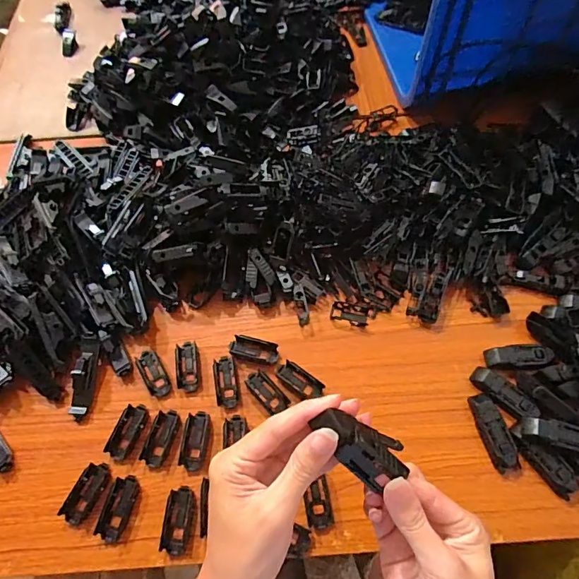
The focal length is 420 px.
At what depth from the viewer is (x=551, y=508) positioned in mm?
360

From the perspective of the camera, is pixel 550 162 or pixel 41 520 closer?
pixel 41 520

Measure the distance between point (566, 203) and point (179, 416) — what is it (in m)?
0.465

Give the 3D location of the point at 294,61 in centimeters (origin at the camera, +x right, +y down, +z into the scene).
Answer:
(0.6, -30.7, 57.2)

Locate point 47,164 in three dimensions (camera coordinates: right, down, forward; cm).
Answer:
(-30.3, -15.7, 53.1)

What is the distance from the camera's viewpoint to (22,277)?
433 millimetres

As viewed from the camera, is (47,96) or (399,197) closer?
(399,197)

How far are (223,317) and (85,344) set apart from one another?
139mm

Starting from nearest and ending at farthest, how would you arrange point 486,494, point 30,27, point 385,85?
1. point 486,494
2. point 385,85
3. point 30,27

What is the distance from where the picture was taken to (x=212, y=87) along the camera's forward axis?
0.551 meters

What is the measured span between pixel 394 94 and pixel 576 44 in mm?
216

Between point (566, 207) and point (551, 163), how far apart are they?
2.09 inches

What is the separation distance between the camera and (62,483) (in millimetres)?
380

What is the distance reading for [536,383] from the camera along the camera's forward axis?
1.287 feet

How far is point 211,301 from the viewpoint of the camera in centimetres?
46.0

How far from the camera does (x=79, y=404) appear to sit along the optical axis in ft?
1.334

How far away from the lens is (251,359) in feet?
1.404

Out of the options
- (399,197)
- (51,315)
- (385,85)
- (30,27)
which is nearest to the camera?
(51,315)

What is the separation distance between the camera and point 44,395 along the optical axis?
1.356 ft

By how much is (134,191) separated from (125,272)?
0.337ft

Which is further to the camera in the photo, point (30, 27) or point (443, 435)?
point (30, 27)

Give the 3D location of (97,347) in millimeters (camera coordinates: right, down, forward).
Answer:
(-190, 57, 419)

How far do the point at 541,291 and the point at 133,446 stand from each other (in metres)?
0.437
